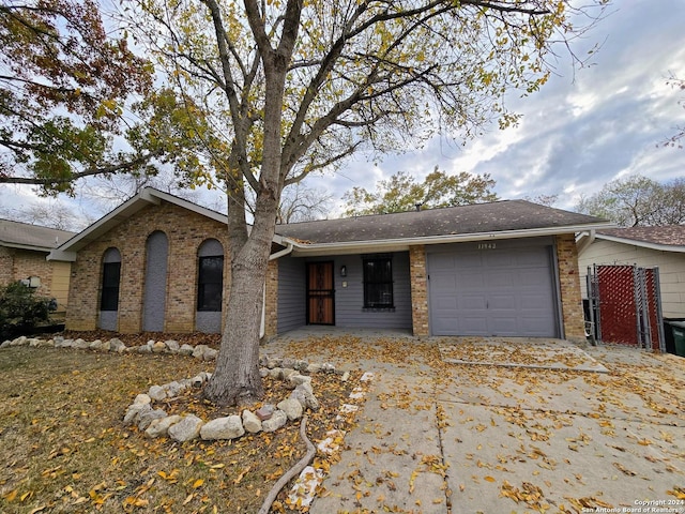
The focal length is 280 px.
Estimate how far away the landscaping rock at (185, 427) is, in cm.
273.2
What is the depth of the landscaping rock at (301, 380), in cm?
395.3
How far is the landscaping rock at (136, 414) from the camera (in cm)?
306.2
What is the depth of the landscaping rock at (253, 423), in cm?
282.4
